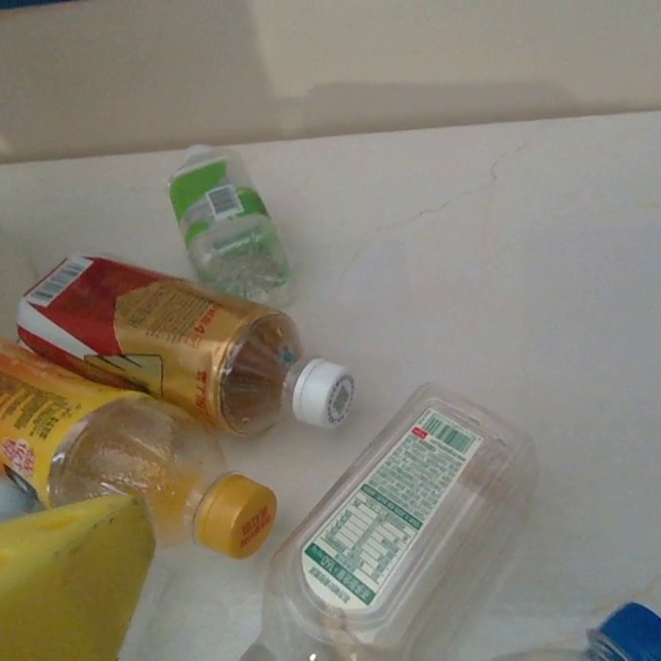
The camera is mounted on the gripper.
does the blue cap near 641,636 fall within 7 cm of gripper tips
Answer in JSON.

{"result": false}

